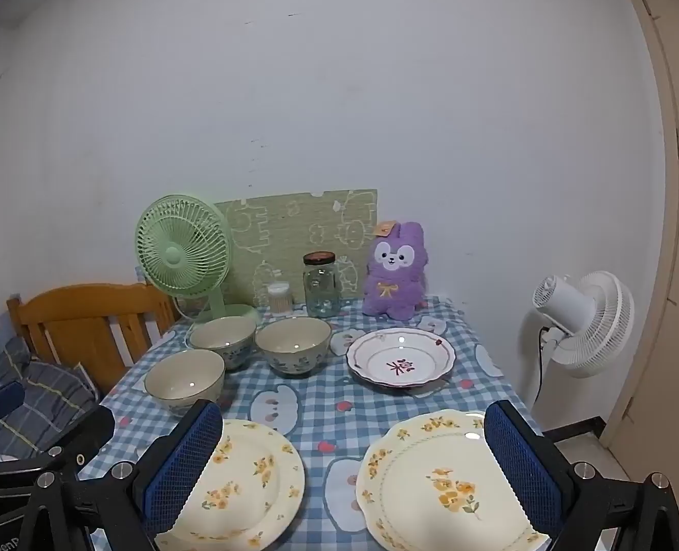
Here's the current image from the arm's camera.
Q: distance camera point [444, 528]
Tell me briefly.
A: About 8.4 inches.
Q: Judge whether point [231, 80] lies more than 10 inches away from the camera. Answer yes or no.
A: Yes
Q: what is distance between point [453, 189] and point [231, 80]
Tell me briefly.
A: Just about 24.2 inches.
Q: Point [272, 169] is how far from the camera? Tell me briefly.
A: Roughly 28.2 inches from the viewpoint.
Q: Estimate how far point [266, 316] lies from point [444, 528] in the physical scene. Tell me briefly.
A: About 24.3 inches, straight-line.
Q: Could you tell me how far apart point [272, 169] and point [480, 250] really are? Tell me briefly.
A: About 22.0 inches apart.
